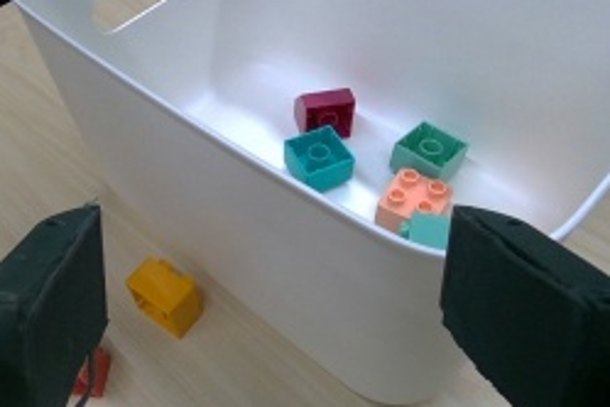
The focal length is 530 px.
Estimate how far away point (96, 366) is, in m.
0.267
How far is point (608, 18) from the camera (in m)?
0.226
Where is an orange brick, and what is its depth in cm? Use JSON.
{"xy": [165, 297], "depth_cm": 26.6}
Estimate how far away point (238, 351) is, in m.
0.277
